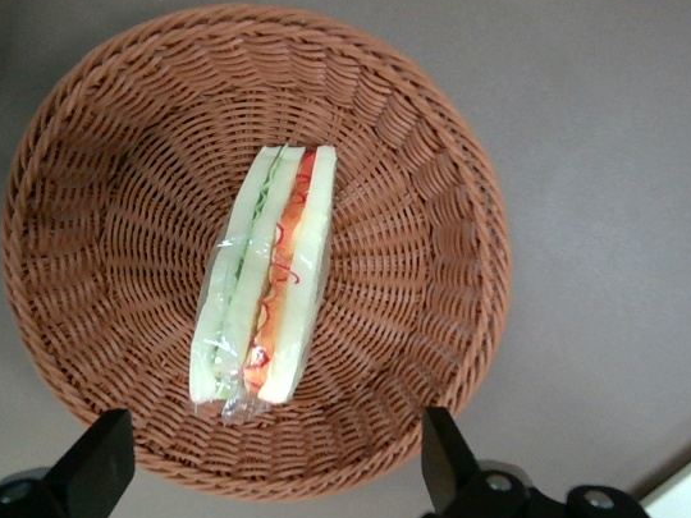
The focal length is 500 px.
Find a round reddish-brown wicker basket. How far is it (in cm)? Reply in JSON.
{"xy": [82, 198], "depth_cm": 30.7}
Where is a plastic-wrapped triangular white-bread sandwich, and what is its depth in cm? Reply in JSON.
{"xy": [264, 279], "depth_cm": 23.2}
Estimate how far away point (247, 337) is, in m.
0.217
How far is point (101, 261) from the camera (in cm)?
33.0
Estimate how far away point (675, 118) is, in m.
0.304
